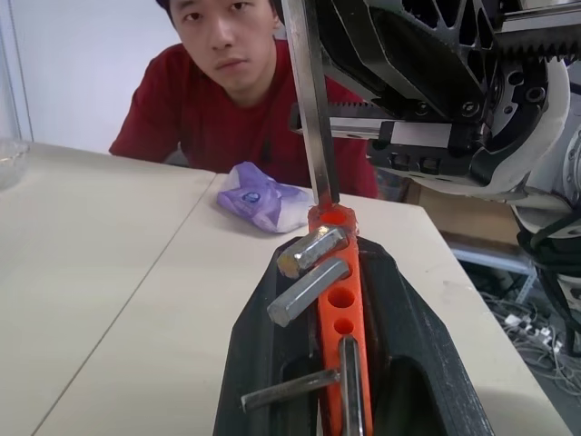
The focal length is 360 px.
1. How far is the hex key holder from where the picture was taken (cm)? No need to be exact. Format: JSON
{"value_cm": 7}
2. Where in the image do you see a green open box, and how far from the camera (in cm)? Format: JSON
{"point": null, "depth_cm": null}
